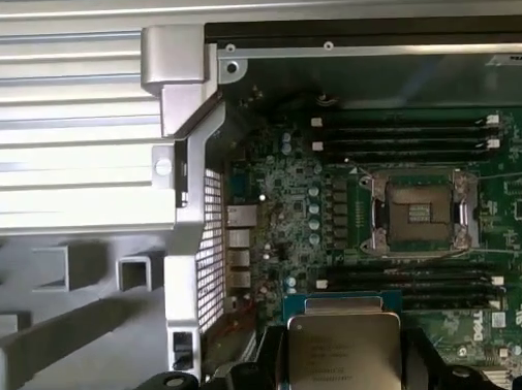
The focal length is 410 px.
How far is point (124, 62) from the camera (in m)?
0.378
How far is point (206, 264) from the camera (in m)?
0.245
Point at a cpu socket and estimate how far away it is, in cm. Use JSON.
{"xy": [421, 208], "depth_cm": 35.2}
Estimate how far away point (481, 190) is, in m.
0.356
